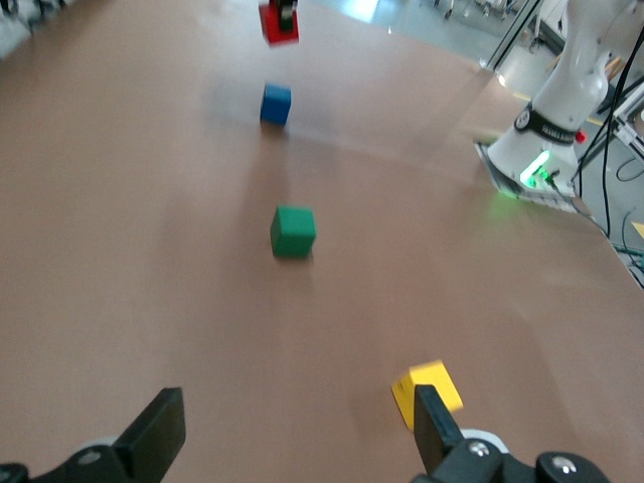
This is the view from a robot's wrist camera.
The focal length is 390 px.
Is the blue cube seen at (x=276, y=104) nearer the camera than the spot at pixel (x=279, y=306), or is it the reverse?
The spot at pixel (x=279, y=306).
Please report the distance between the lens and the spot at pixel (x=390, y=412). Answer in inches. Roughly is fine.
17 in.
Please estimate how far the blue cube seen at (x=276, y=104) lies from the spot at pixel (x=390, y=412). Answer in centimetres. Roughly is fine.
55 cm.
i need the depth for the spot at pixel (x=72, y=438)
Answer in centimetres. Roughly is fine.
33 cm.
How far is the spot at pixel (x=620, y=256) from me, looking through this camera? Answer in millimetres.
855 mm.
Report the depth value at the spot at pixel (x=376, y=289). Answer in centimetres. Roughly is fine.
56 cm.
